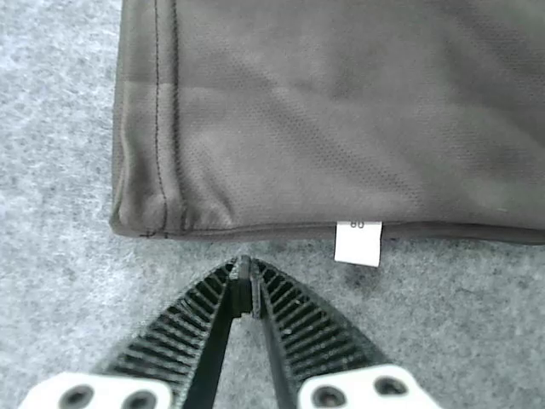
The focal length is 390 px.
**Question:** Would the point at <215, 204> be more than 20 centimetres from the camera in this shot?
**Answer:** No

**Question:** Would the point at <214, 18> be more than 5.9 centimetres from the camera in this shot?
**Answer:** Yes

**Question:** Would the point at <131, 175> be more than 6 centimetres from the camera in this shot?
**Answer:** Yes

